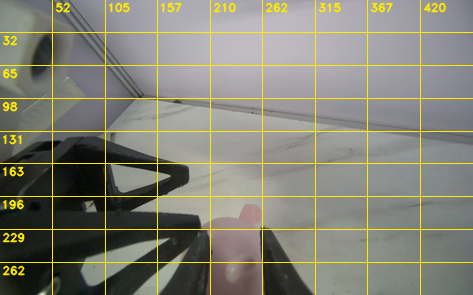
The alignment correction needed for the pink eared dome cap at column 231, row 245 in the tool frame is 2 mm to the left and 7 mm down.
